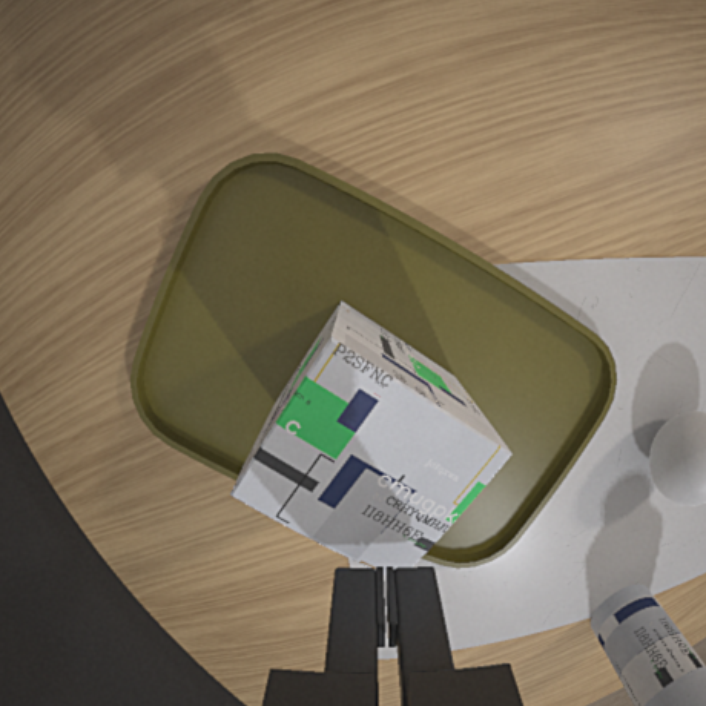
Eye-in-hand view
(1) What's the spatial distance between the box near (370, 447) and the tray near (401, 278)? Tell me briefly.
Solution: ~9.7 cm
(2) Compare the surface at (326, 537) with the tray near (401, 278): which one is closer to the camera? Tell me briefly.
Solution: I'd say the surface at (326, 537).
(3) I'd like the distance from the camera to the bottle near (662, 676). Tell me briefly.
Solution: That's 16.5 cm.
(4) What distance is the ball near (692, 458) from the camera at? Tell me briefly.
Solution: I'd say 17.0 cm.
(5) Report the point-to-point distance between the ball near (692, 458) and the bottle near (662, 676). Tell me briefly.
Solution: It's about 15.3 cm.
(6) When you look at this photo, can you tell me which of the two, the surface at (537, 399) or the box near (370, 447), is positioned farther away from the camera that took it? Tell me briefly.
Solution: The surface at (537, 399) is further away.
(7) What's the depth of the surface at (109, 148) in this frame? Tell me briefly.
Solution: About 18.1 cm.
